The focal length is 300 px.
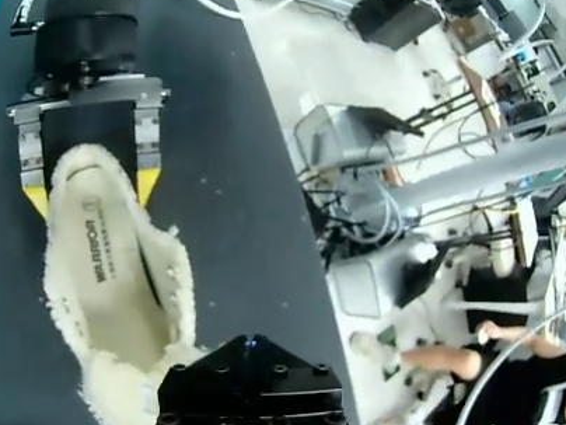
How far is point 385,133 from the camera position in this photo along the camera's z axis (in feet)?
3.755

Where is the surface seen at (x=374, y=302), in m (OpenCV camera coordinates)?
(0.320, 0.300, 0.950)

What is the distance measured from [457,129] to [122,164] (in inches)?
118.24

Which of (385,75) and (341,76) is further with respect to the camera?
(385,75)

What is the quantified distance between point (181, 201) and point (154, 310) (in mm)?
110

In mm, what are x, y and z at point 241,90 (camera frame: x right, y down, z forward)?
(-47, -150, 339)

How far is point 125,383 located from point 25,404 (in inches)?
5.78

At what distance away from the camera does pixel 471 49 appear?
10.105 ft

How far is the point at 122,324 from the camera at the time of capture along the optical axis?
0.630ft

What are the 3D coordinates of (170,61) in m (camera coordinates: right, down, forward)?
(-0.126, -0.180, 0.296)

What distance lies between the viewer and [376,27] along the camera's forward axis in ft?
5.668

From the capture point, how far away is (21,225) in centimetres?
18.5

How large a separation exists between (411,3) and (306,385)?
7.049 feet

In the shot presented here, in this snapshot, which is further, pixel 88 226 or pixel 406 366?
pixel 406 366

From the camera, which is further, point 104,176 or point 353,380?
point 353,380

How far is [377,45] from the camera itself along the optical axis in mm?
2100

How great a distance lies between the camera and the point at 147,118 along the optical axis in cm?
21.6

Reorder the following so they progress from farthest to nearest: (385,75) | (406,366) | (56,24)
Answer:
(385,75) → (406,366) → (56,24)

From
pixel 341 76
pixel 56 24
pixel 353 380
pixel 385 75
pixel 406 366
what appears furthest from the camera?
pixel 385 75

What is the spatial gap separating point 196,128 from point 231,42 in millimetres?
152

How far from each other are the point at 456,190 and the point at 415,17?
1580mm

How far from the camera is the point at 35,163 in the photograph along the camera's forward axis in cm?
16.6

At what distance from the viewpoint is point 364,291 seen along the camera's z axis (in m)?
0.976
